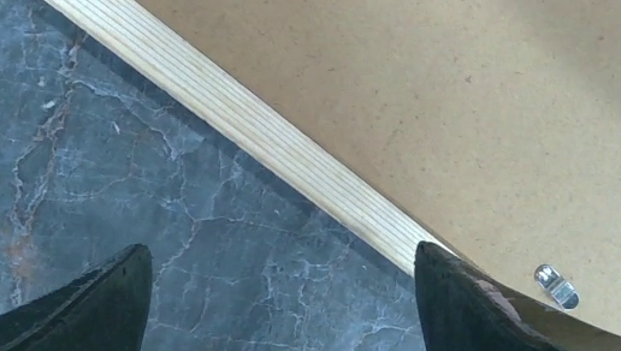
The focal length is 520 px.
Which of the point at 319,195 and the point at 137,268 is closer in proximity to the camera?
the point at 137,268

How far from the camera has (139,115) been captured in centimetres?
16.7

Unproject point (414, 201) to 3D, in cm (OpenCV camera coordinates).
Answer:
(3.5, 0.9, 17.9)

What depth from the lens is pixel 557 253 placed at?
19.4 centimetres

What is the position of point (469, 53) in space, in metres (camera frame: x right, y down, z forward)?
(0.052, -0.040, 0.173)

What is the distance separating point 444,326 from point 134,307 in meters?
0.07

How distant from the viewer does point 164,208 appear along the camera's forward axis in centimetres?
17.4

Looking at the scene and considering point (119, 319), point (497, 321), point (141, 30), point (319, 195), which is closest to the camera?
point (497, 321)

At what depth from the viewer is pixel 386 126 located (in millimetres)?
172

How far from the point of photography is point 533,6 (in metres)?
0.17

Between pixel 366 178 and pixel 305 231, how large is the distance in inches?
1.17

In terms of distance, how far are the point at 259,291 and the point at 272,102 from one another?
0.07 metres

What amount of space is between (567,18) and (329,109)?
0.279 ft

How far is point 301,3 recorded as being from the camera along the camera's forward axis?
160 millimetres

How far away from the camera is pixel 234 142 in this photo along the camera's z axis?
164mm

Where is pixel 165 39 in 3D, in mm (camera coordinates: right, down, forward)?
(-43, -40, 153)

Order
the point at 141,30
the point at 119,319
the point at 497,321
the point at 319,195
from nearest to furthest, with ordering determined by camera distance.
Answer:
the point at 497,321 → the point at 119,319 → the point at 141,30 → the point at 319,195

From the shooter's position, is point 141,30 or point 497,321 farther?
point 141,30

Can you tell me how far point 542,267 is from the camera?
19.4 centimetres

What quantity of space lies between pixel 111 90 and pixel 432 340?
0.398 ft

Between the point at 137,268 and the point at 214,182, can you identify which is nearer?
the point at 137,268

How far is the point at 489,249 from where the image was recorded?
188 millimetres

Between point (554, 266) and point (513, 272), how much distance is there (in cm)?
1.6
